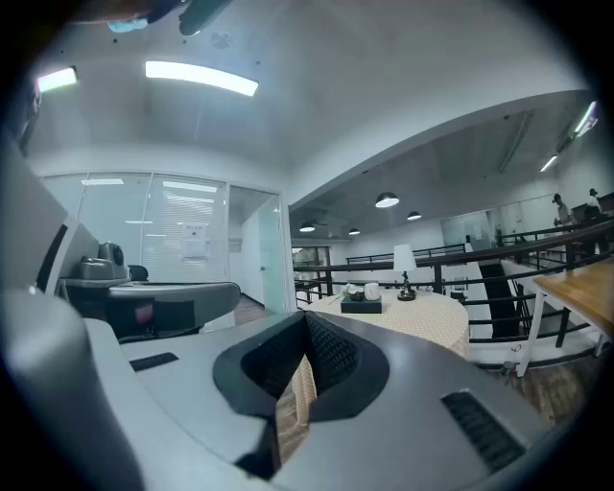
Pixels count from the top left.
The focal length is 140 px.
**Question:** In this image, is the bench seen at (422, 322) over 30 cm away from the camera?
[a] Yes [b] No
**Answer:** a

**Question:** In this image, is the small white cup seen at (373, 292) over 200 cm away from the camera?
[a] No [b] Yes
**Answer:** a

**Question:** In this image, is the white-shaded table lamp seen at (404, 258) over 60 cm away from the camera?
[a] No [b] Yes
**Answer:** b

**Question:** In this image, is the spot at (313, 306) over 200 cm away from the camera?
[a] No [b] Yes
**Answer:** a

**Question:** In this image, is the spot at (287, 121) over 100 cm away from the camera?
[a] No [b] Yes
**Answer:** b

